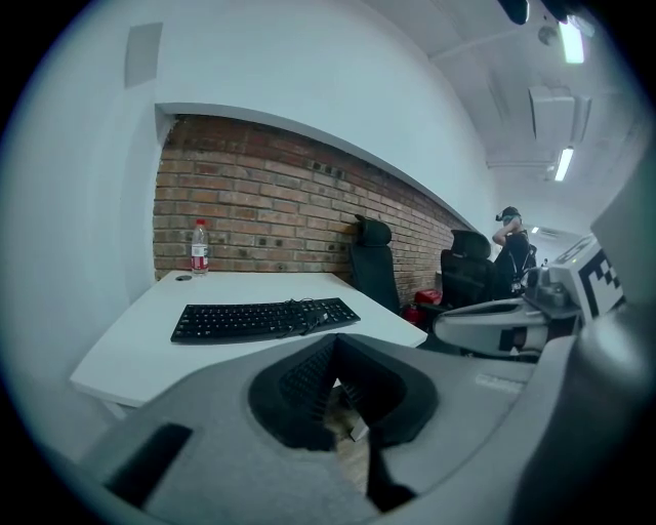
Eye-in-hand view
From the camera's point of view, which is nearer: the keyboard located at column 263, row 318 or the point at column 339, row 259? the keyboard located at column 263, row 318
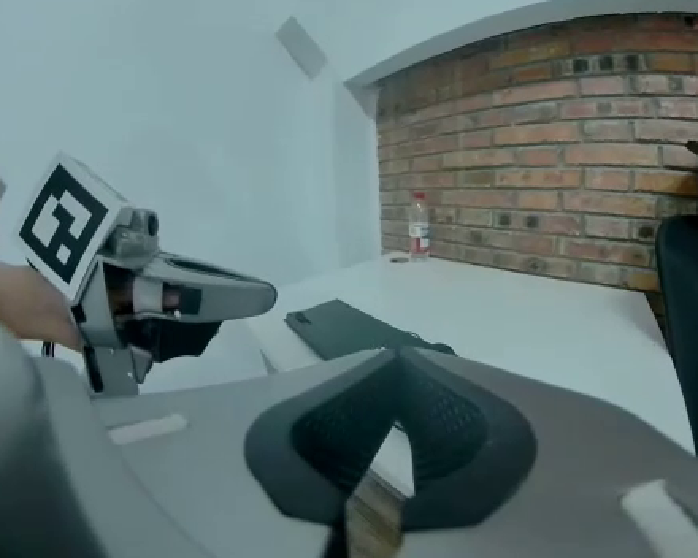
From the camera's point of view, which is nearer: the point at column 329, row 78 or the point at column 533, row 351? the point at column 533, row 351
